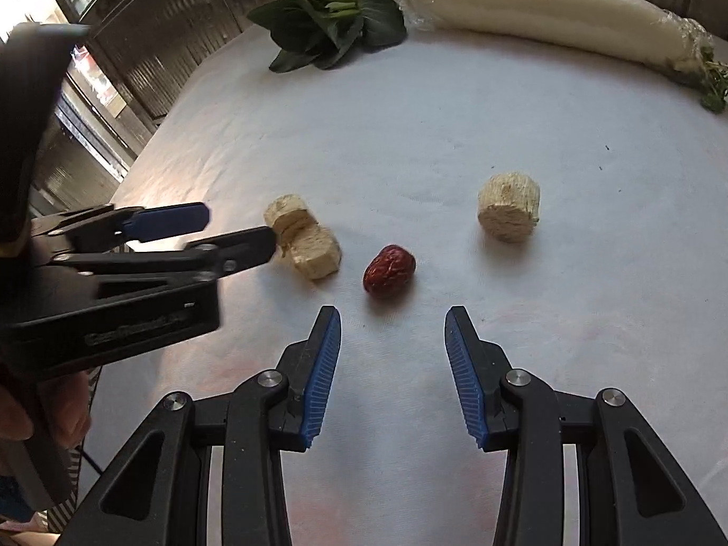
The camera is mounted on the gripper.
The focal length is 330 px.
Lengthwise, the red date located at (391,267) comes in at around 27 mm.
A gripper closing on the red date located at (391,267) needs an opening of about 19 mm.
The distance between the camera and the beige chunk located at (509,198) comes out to 139 mm.
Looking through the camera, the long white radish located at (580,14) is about 195 mm away.
